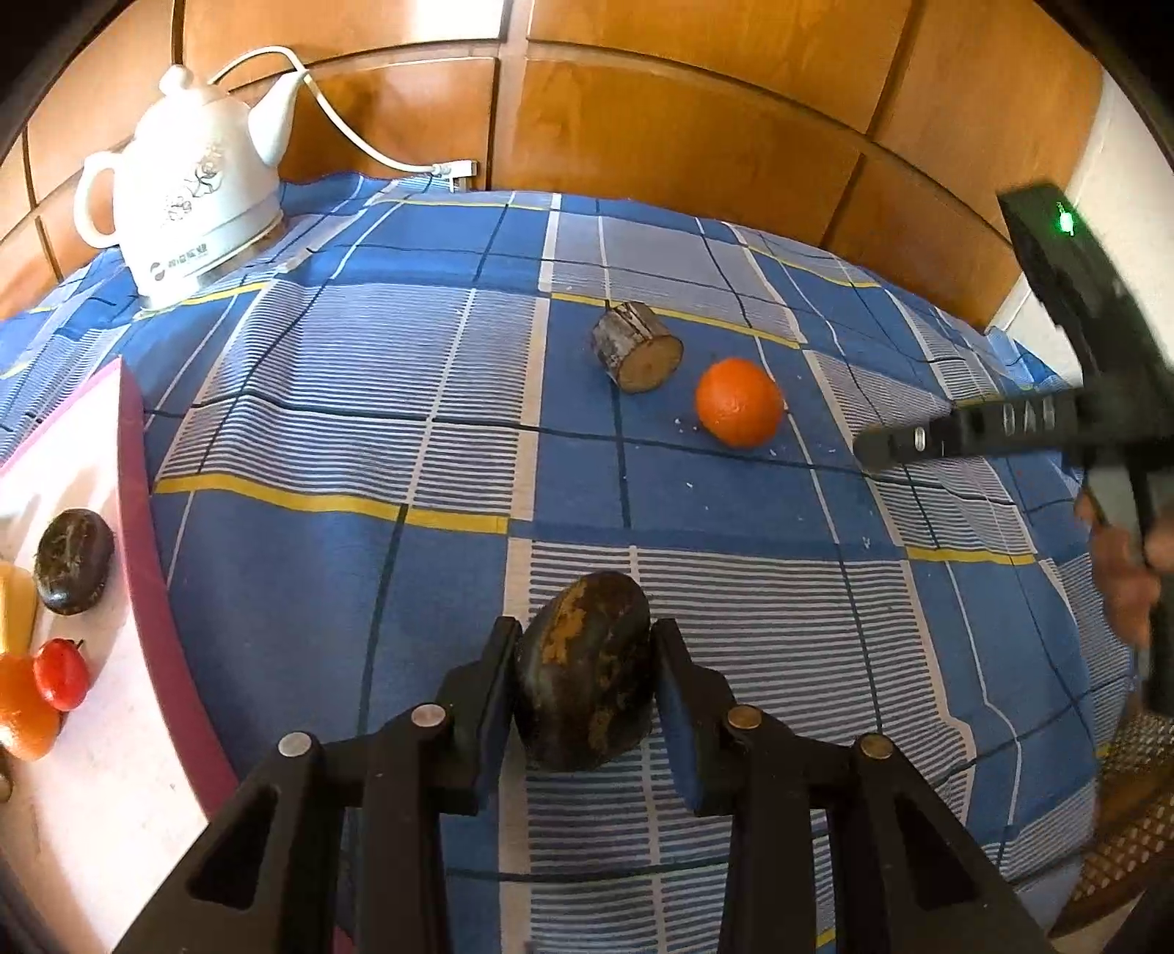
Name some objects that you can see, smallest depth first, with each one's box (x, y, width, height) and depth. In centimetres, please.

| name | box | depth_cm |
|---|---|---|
| orange fruit | [695, 358, 91, 90] | 17.0 |
| wooden log piece | [591, 302, 92, 91] | 17.9 |

